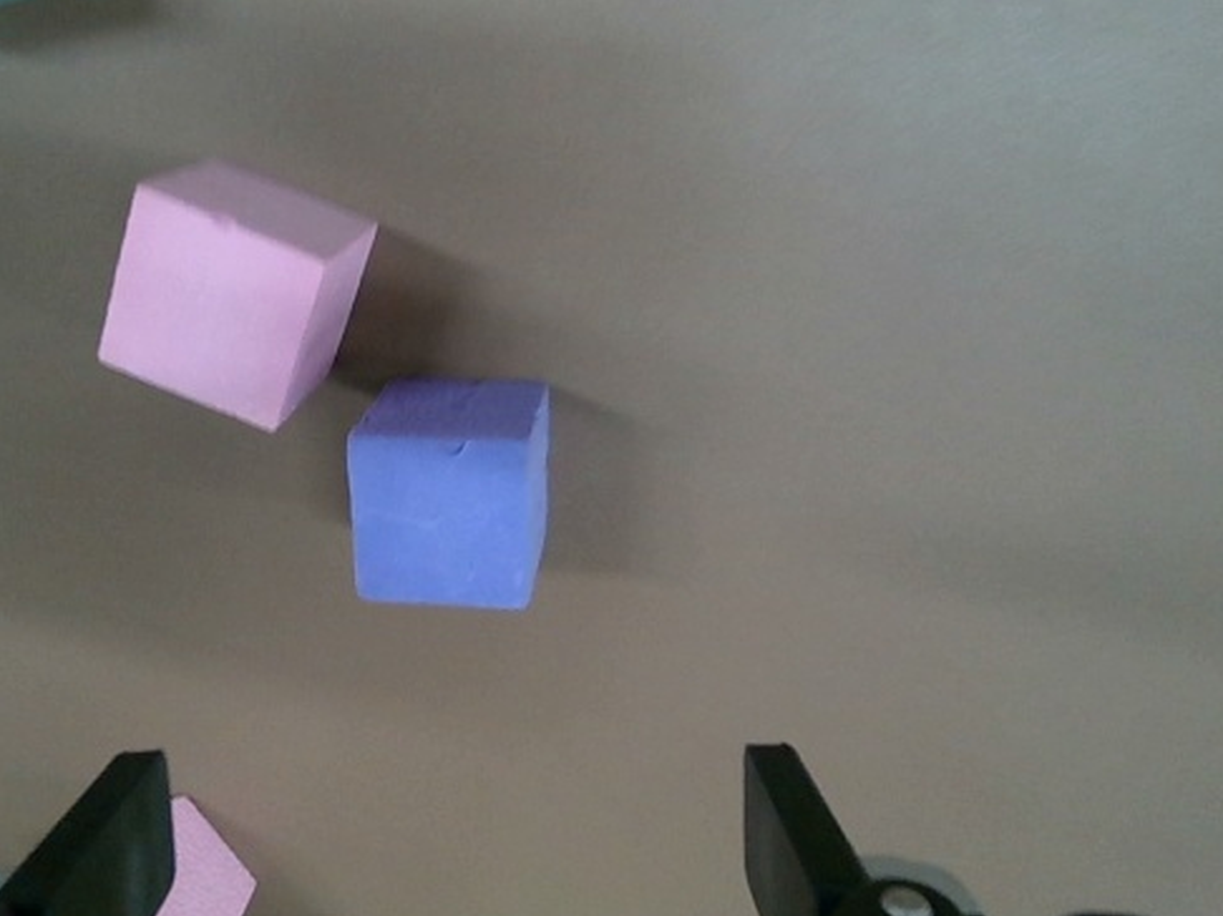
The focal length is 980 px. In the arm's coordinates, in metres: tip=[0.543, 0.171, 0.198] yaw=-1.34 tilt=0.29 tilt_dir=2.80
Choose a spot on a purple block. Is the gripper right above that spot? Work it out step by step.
Purple block: pixel (449, 491)
Where the gripper would land: (576, 376)
Offset right in the picture ≈ -0.033 m
Offset up in the picture ≈ -0.019 m
Picture right, in the arm's axes = (cos(yaw), sin(yaw)) = (cos(-1.34), sin(-1.34)) = (0.229, -0.973)
Picture up, in the arm's axes = (-sin(yaw), cos(yaw)) = (0.973, 0.229)
Move = offset right × picture right + offset up × picture up = -0.033 × (0.229, -0.973) + (-0.019) × (0.973, 0.229) = (-0.026, 0.028) m
Target = tip + move = (0.543, 0.171) + (-0.026, 0.028) = (0.517, 0.199) m
Length of the move = √((-0.026)² + 0.028²) = 0.038 m
Lined up (within 0.02 m)? 0.038 ≥ 0.02, so no
